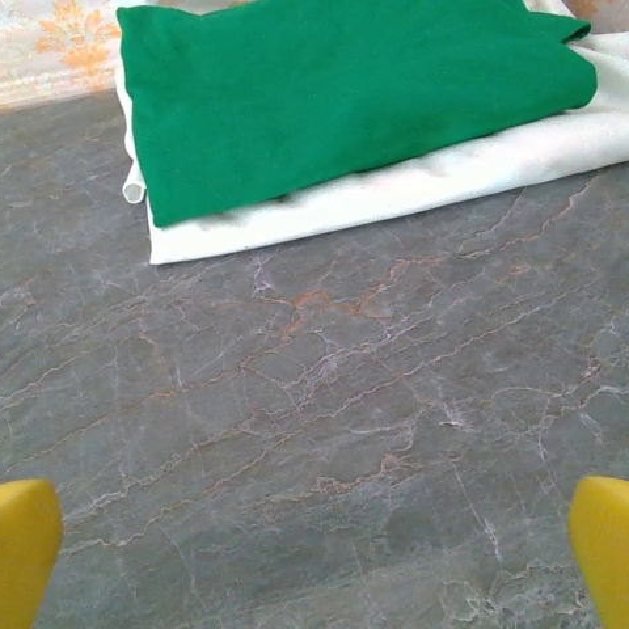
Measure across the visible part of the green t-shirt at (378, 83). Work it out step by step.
Physical size ≈ 24.0 cm
Edge pixels: (133, 119), (578, 55)
Apparent size = √((578 − 133)² + (119 − 55)²) = 450 px
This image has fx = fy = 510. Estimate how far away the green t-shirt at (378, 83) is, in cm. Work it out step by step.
Depth = focal length × physical size ÷ apparent size = 510 × 24.0 ÷ 450 = 27.2 cm
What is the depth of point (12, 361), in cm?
21.7
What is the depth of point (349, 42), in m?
0.313
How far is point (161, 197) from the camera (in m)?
0.245
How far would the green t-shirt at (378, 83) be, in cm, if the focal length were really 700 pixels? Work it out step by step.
Depth = focal length × physical size ÷ apparent size = 700 × 24.0 ÷ 450 = 37.3 cm
